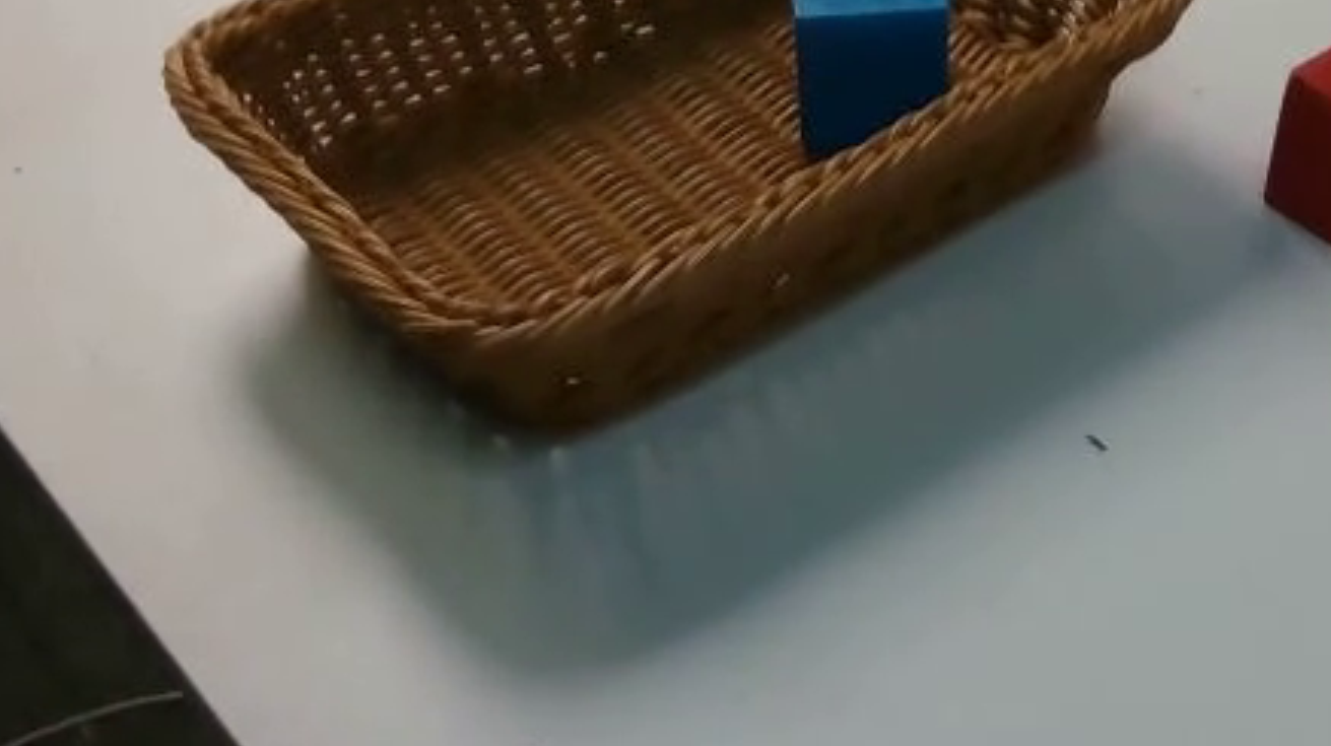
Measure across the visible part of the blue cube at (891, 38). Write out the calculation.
True size ≈ 4.9 cm
Edges: (795, 44), (947, 35)
Apparent size = √((947 − 795)² + (44 − 35)²) = 152 px
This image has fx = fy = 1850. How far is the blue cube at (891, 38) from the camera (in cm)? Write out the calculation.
Depth = focal length × true size ÷ apparent size = 1850 × 4.9 ÷ 152 = 59.6 cm
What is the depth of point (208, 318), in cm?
59.3
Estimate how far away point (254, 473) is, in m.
0.55
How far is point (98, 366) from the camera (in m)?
0.58
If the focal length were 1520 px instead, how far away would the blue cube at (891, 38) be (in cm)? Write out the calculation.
Depth = focal length × true size ÷ apparent size = 1520 × 4.9 ÷ 152 = 49.0 cm
